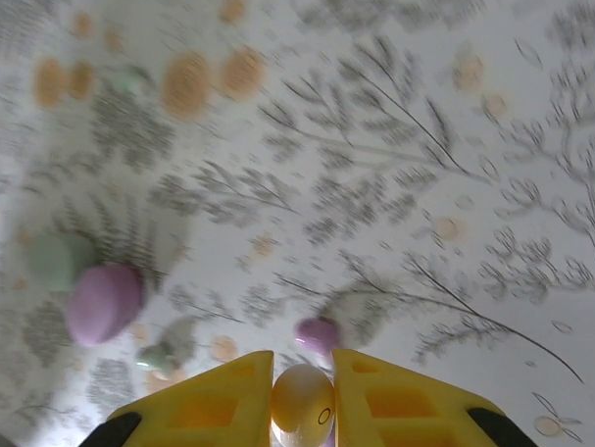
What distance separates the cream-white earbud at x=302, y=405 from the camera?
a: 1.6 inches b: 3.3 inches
b
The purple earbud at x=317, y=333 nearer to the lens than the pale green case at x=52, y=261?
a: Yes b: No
a
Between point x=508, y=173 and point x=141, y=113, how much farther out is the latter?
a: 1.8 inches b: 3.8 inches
b
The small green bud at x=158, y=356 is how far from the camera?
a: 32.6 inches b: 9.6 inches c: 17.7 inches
b
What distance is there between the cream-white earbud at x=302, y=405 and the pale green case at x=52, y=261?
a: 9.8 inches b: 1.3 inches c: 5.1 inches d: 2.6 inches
a
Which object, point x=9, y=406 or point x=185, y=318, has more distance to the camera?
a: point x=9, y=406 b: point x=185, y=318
a
